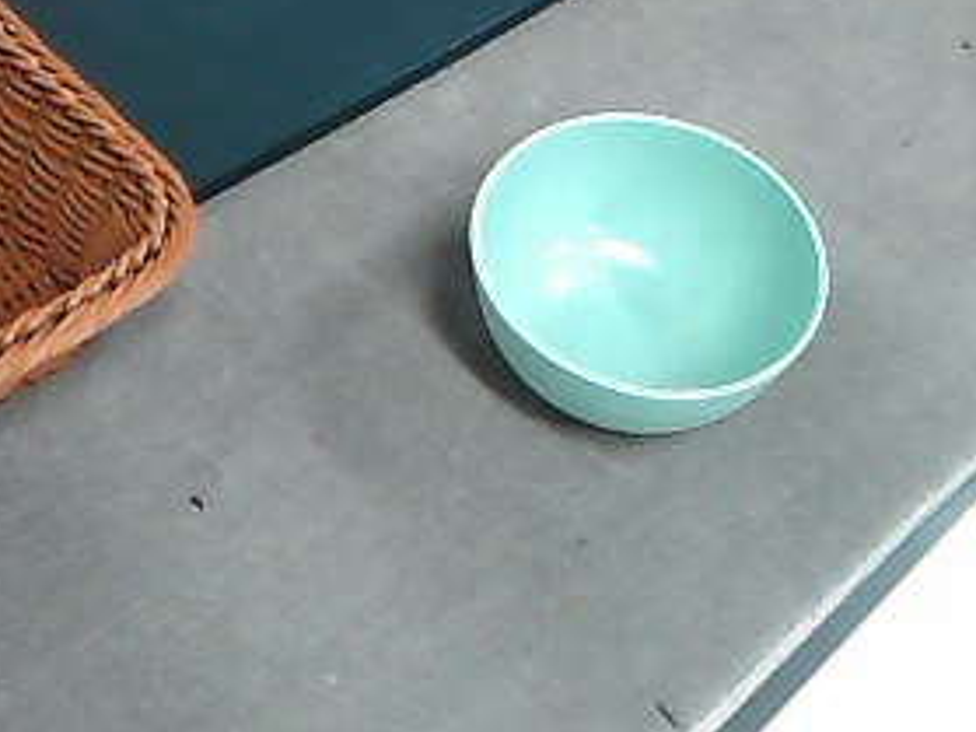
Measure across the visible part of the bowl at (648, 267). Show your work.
Physical size ~ 11.5 cm
Edge pixels: (648, 117), (648, 436)
Apparent size = 436 - 117 = 319 px
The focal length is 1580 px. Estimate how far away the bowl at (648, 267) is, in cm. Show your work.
Depth = focal length * physical size / apparent size = 1580 * 11.5 / 319 = 57.0 cm
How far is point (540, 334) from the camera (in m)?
0.551
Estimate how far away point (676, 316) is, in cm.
56.4
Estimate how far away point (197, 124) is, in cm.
59.8
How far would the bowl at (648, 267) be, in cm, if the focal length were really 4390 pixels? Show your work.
Depth = focal length * physical size / apparent size = 4390 * 11.5 / 319 = 158.3 cm
